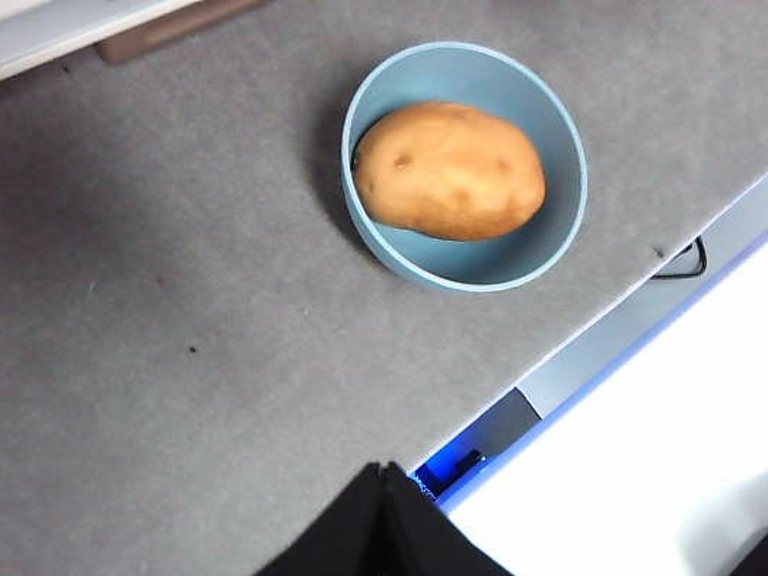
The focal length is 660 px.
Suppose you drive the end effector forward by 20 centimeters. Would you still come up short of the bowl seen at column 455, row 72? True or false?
true

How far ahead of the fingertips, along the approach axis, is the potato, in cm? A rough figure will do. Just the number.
20

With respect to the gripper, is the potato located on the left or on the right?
right

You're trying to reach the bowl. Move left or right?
right

